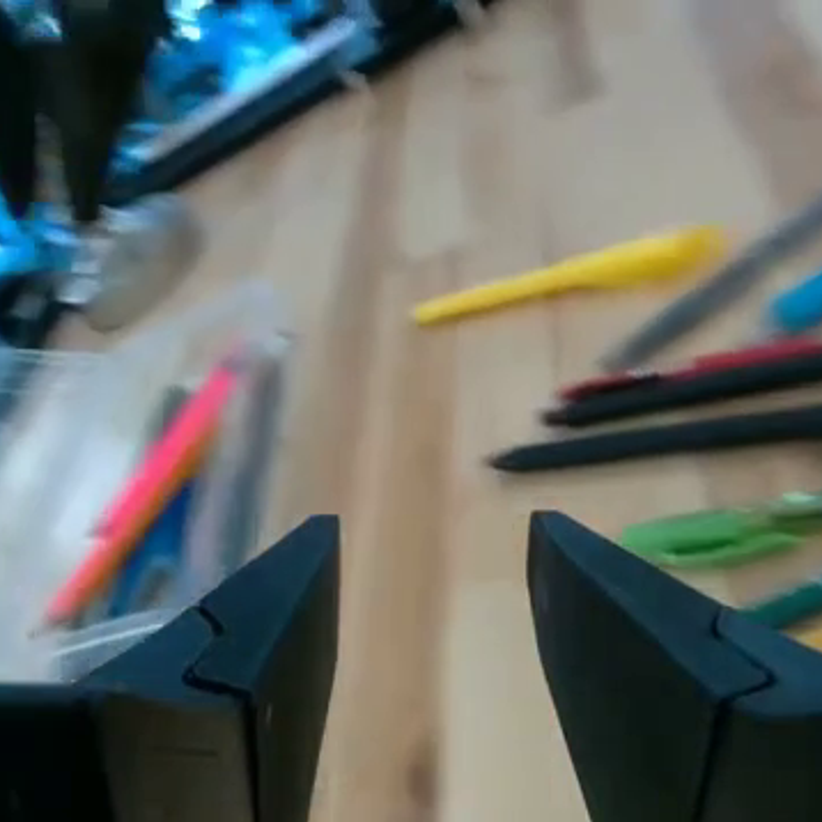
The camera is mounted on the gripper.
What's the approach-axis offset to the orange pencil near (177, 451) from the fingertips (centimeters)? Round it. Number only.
26
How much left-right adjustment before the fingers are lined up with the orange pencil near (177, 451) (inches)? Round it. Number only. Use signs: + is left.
+4
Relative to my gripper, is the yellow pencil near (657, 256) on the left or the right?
right
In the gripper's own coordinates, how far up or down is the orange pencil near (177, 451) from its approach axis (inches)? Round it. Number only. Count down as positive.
+4
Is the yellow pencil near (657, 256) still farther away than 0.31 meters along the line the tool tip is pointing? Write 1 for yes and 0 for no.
0
